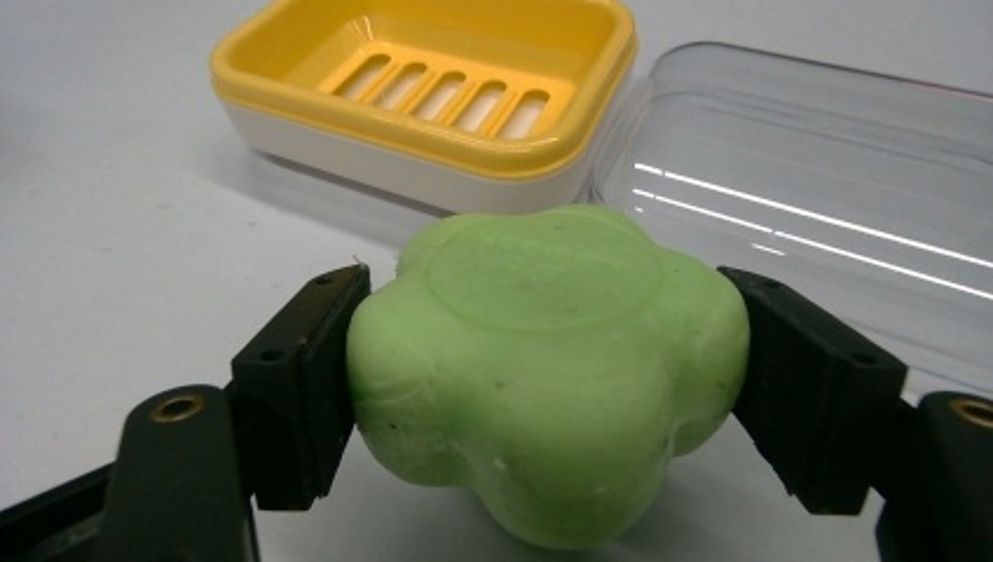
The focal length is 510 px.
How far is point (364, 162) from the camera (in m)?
0.156
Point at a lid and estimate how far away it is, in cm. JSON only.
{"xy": [802, 169], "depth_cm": 17.3}
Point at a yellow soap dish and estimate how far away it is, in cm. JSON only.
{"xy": [439, 99], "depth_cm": 19.5}
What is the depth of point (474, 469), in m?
0.073
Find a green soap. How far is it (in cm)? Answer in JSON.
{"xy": [549, 336], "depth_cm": 6.9}
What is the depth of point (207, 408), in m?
0.064
